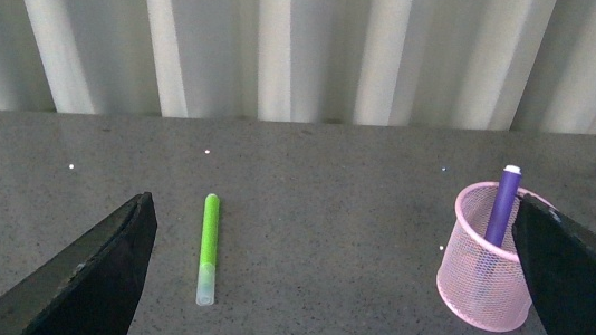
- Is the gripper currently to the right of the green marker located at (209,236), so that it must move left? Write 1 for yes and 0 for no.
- 1
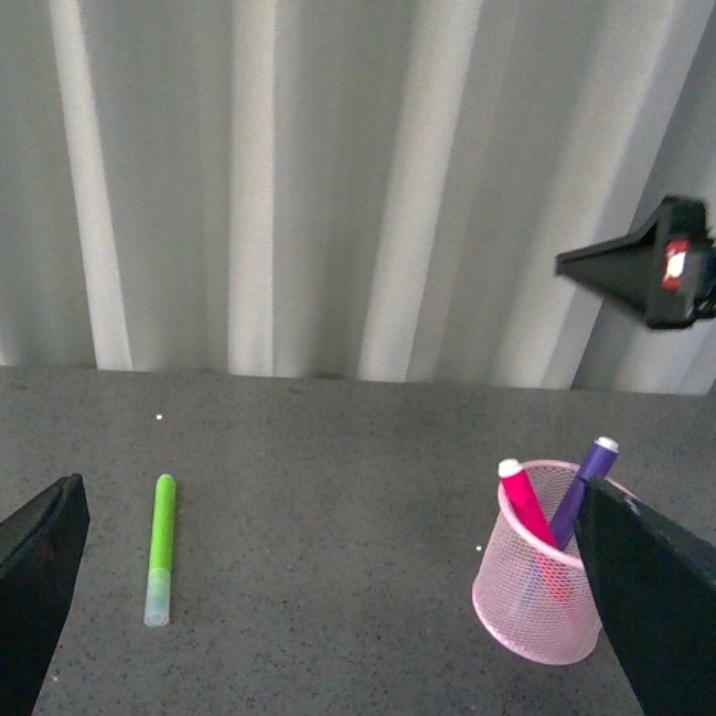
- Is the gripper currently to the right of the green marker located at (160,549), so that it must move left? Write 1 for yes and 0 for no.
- 1
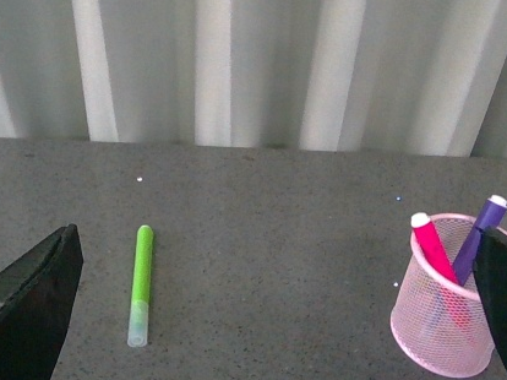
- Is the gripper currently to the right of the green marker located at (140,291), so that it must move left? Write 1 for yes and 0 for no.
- 1
